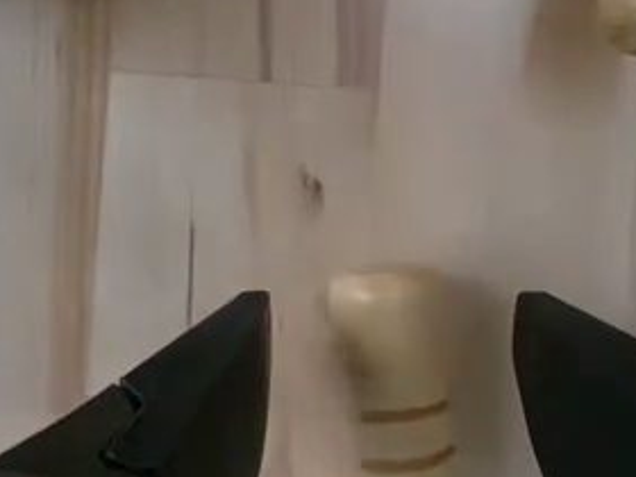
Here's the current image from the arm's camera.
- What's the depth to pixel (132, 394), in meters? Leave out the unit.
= 0.074
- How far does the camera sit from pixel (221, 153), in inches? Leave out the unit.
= 4.7
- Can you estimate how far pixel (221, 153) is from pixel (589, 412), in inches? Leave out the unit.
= 2.7
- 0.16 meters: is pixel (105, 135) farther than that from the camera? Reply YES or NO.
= NO
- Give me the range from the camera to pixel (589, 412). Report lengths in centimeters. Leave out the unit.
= 8.2
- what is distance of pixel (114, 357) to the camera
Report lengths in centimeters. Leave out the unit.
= 12.0
